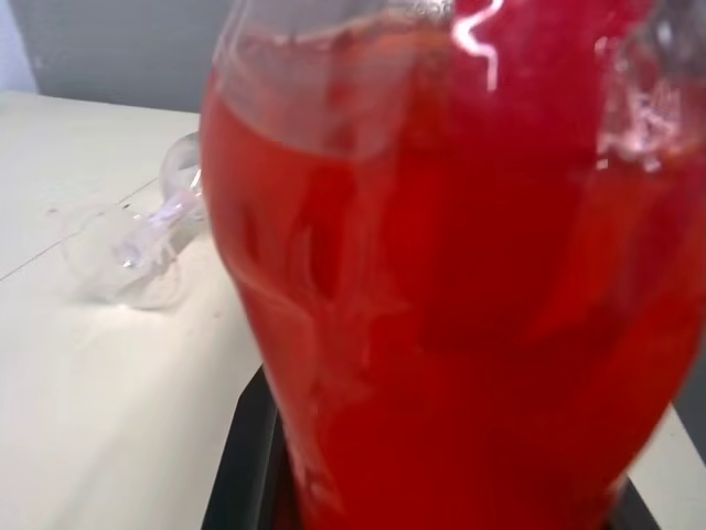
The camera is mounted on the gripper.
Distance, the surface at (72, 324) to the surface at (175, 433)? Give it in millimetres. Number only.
119

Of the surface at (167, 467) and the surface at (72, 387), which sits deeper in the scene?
surface at (72, 387)

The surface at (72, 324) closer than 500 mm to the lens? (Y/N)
Y

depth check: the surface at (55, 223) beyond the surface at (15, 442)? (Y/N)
Y

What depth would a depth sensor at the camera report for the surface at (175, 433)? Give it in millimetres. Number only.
216

